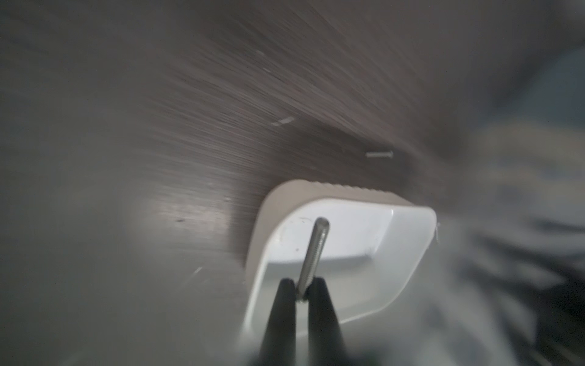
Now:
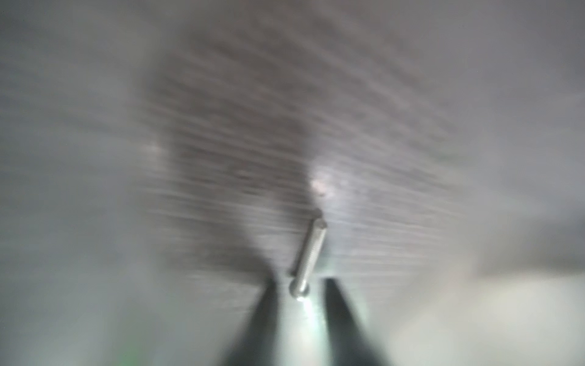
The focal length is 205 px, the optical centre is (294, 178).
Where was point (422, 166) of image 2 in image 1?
[191, 74]
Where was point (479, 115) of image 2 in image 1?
[204, 50]
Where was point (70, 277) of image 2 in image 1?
out of view
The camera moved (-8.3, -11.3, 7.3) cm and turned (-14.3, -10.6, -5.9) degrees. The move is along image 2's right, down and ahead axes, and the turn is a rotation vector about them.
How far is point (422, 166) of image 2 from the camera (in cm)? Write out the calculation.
In image 1: (191, 74)
Lens distortion: small, but non-square pixels can throw off triangulation
Estimated depth ≈ 6.8 cm
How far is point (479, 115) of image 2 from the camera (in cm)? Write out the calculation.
In image 1: (204, 50)
Lens distortion: small, but non-square pixels can throw off triangulation
Estimated depth ≈ 6.0 cm
